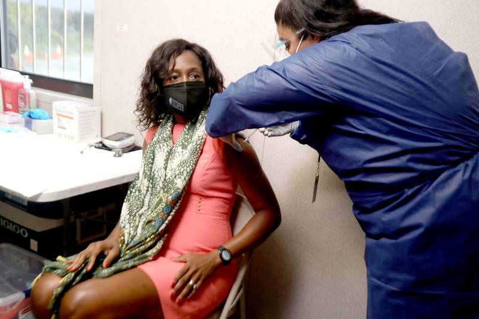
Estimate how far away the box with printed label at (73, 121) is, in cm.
190.0
